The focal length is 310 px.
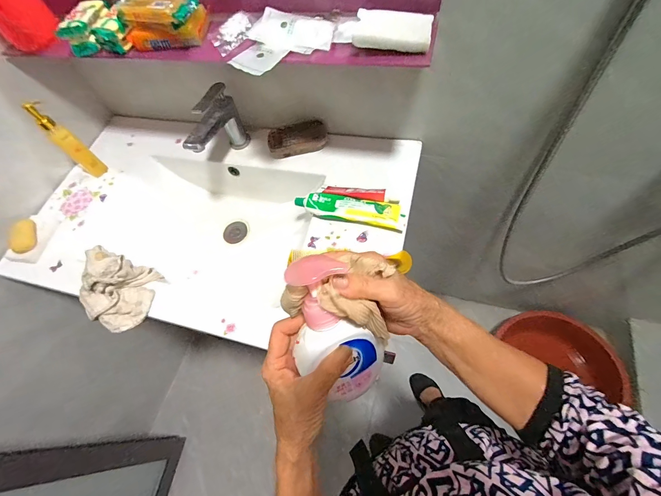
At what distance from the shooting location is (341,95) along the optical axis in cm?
59.5

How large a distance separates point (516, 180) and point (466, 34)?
1.101 ft

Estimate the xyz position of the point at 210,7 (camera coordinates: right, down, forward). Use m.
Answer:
(-0.194, -0.389, 0.502)

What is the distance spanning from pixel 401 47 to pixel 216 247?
56.3 centimetres

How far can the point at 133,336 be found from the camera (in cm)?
114.2

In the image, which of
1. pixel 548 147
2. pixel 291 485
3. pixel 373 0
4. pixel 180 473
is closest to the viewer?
pixel 291 485

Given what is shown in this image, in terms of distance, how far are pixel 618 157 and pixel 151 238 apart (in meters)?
1.066

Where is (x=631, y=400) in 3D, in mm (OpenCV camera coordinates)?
(946, 481, 1006)

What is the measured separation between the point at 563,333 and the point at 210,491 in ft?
4.418

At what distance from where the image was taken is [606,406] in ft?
0.932

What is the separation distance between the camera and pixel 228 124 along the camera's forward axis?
671mm

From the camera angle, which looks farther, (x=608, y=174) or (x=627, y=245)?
(x=627, y=245)

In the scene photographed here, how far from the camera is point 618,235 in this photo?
2.743 ft

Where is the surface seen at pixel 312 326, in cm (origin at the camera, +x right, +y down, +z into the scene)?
(-1.6, 7.1, 28.5)

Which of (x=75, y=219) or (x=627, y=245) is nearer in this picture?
(x=75, y=219)

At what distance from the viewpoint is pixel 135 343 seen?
1147mm

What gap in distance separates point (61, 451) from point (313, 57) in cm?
121.6

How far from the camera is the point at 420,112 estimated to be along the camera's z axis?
0.596m

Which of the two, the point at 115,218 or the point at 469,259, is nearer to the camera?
the point at 115,218

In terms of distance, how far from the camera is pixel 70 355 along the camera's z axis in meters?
0.947

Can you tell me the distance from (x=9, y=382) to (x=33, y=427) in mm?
146

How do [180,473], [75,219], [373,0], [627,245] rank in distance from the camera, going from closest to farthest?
[373,0]
[75,219]
[627,245]
[180,473]

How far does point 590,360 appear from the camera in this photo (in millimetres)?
1045
